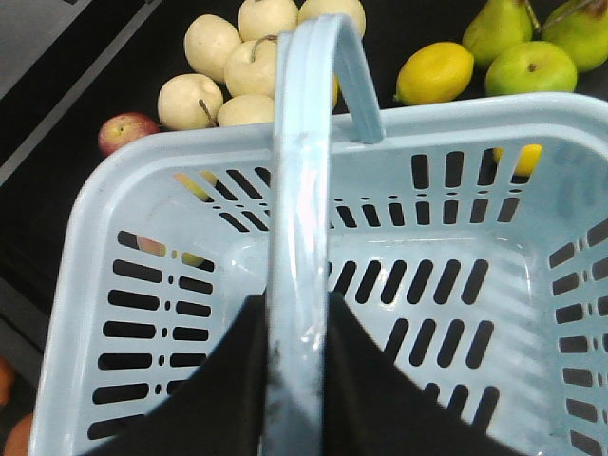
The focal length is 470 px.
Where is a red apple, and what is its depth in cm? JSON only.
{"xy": [123, 128], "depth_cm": 55.2}
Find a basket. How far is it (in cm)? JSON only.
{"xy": [469, 266], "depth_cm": 32.1}
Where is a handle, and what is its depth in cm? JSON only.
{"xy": [326, 42], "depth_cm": 12.5}
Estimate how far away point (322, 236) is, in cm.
10.8
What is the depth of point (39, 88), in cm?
65.6
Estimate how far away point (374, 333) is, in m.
0.322
